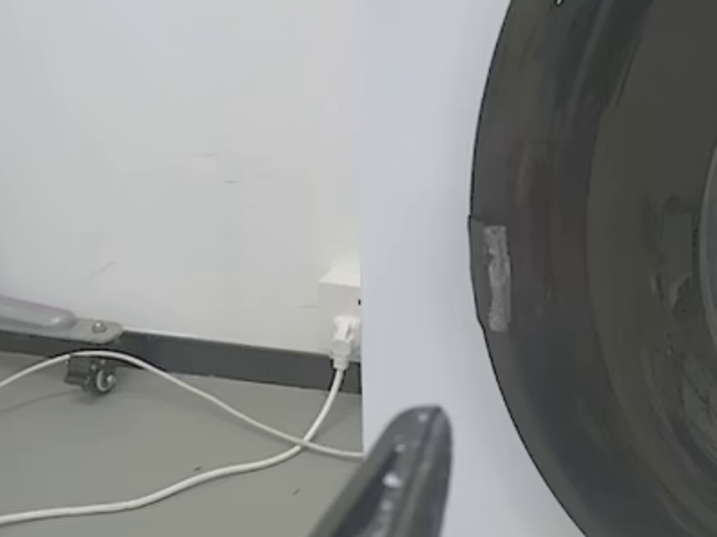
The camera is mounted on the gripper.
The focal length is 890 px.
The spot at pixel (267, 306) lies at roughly 123cm from the camera.
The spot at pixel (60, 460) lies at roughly 112cm from the camera.
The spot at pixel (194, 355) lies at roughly 129cm from the camera.
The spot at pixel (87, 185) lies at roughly 122cm from the camera.
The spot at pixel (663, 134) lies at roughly 36cm from the camera.
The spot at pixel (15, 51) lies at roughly 117cm from the camera.
